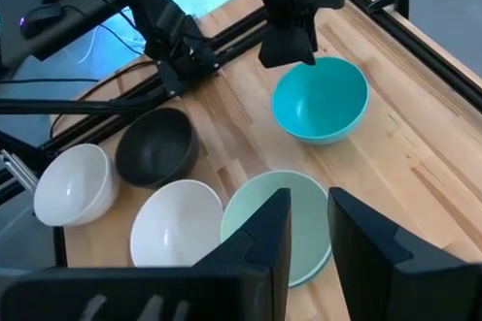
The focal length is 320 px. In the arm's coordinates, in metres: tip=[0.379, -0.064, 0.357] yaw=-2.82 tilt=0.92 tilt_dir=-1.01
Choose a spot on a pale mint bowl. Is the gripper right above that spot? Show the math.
Pale mint bowl: at (310, 220)
Spot straight below the gripper: (373, 296)
Error right in the picture ≈ -0.070 m
Error up in the picture ≈ 0.095 m
Picture right, in the arm's axes = (cos(yaw), sin(yaw)) = (cos(-2.82), sin(-2.82)) = (-0.949, -0.316)
Picture up, in the arm's axes = (-sin(yaw), cos(yaw)) = (0.316, -0.949)
Move = error right * picture right + error up * picture up = -0.070 * (-0.949, -0.316) + 0.095 * (0.316, -0.949) = (0.096, -0.068) m
Target = tip + move = (0.379, -0.064) + (0.096, -0.068) = (0.475, -0.132) m
Distance to move = sqrt(0.096^2 + (-0.068)^2) = 0.118 m
Lined up (within 0.02 m)? 0.118 >= 0.02, so no
